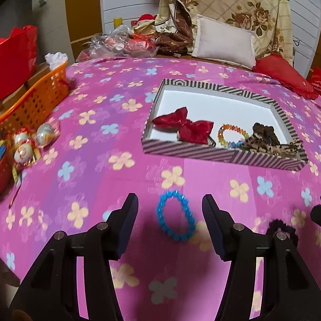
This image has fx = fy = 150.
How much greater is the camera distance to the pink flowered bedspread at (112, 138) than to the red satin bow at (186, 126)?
Along the optical axis, the pink flowered bedspread at (112, 138) is offset behind the red satin bow at (186, 126) by 0.040 m.
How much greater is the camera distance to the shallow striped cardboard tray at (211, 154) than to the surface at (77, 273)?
Along the optical axis, the shallow striped cardboard tray at (211, 154) is offset behind the surface at (77, 273) by 0.090 m.
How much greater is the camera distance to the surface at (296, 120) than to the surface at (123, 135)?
Along the optical axis, the surface at (296, 120) is offset behind the surface at (123, 135) by 0.046 m.
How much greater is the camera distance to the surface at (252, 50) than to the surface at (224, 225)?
Along the optical axis, the surface at (252, 50) is offset behind the surface at (224, 225) by 0.576 m.
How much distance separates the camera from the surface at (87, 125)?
Seen from the camera, the surface at (87, 125) lies at a depth of 0.310 m.
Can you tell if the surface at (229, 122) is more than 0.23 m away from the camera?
Yes.
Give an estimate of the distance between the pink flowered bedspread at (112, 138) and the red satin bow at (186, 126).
Straight-line distance, the pink flowered bedspread at (112, 138) to the red satin bow at (186, 126): 0.143 m.
